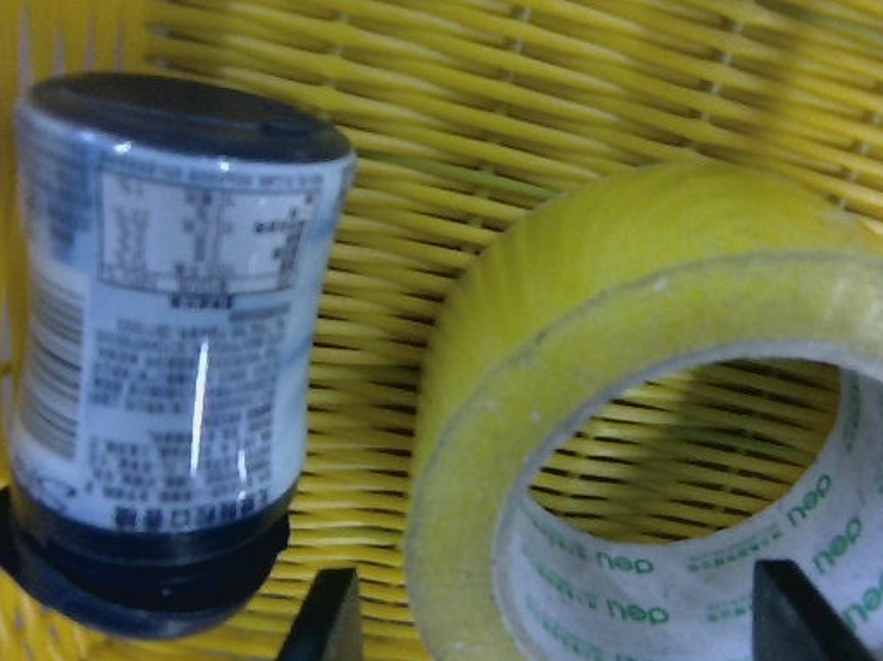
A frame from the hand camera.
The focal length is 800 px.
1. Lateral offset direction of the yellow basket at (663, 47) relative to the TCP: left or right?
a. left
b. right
b
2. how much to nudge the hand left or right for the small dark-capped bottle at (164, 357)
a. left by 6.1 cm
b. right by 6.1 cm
a
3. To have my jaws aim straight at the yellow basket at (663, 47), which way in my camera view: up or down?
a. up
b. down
a
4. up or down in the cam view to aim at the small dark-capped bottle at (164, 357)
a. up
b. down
a
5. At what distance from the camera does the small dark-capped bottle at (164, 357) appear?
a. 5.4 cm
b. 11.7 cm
b
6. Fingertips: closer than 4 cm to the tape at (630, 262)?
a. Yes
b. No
b
